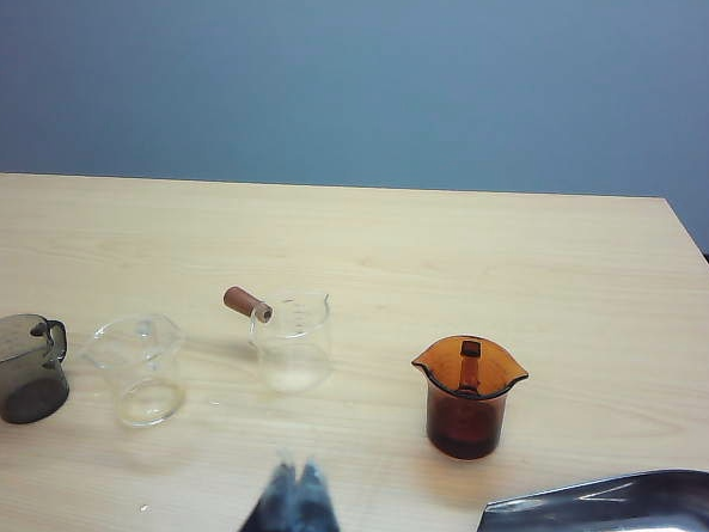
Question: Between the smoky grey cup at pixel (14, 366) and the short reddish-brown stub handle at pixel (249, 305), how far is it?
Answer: 6.6 inches.

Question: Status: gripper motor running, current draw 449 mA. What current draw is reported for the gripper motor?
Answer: The reported current draw is 449 mA.

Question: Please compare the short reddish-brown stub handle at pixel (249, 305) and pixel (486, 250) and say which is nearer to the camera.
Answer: The short reddish-brown stub handle at pixel (249, 305).

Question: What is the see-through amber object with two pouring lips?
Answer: It is a small amber glass cup or jug with a spout on each side.

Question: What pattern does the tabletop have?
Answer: A pale wood grain

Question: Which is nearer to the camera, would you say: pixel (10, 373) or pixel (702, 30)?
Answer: Pixel (10, 373).

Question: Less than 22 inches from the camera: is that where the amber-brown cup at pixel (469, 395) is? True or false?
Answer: True.

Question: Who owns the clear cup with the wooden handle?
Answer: I can't tell from the photo who owns it.

